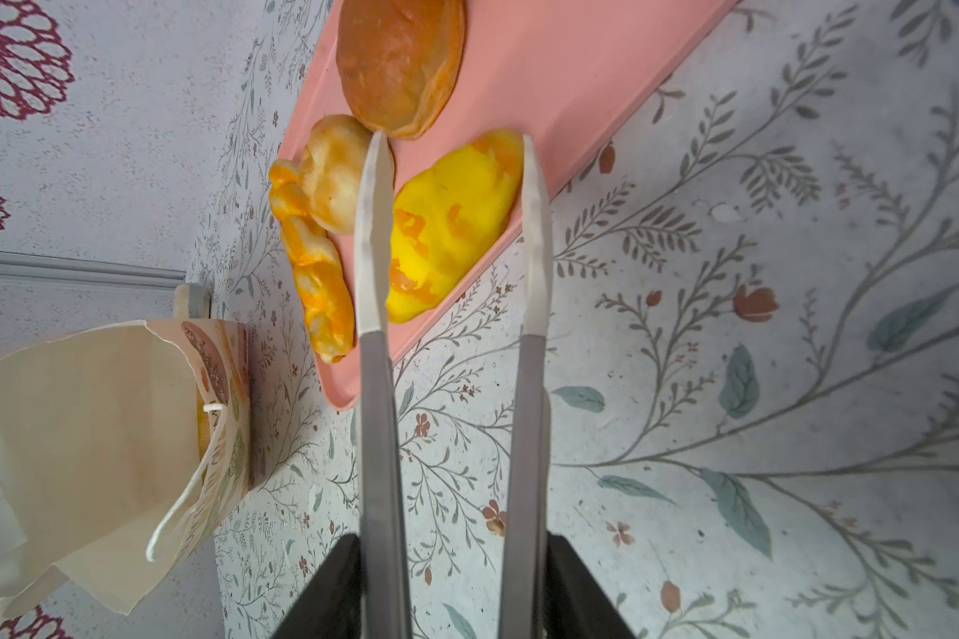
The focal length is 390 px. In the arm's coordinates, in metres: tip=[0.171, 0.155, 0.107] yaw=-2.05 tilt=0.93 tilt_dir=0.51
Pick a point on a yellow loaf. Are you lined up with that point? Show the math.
Yellow loaf: at (452, 220)
Spot straight below the gripper: (452, 556)
Offset right in the image ≈ -0.073 m
Offset up in the image ≈ 0.103 m
Image right, in the arm's axes = (cos(yaw), sin(yaw)) = (cos(-2.05), sin(-2.05)) = (-0.461, -0.887)
Image up, in the arm's axes = (-sin(yaw), cos(yaw)) = (0.887, -0.461)
Move = offset right * image right + offset up * image up = -0.073 * (-0.461, -0.887) + 0.103 * (0.887, -0.461) = (0.125, 0.017) m
New position = tip + move = (0.171, 0.155) + (0.125, 0.017) = (0.296, 0.172) m
Length of the move = sqrt(0.125^2 + 0.017^2) = 0.126 m
Lined up (within 0.02 m)? 0.126 >= 0.02, so no
